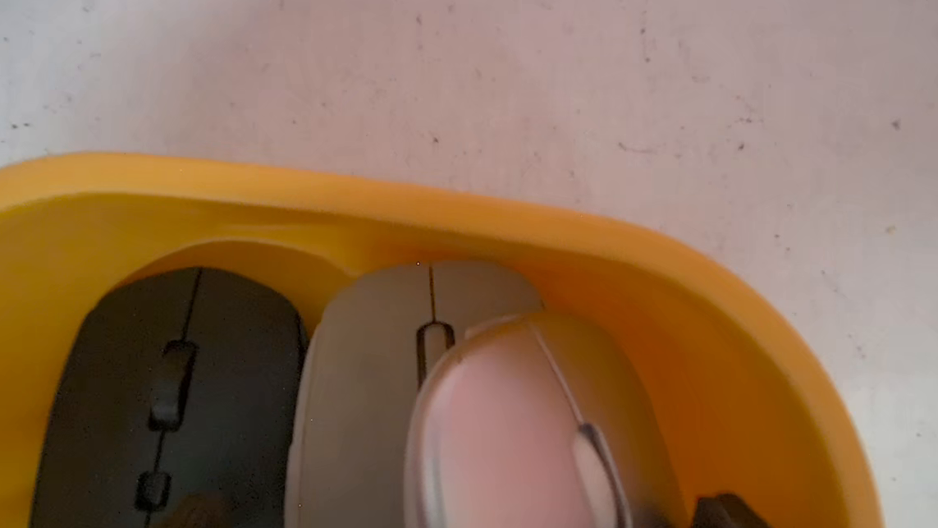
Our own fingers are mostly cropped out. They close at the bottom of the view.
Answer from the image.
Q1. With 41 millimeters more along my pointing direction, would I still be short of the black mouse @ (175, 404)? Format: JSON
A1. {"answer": false}

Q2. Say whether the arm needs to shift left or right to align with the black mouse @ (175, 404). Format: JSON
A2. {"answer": "left"}

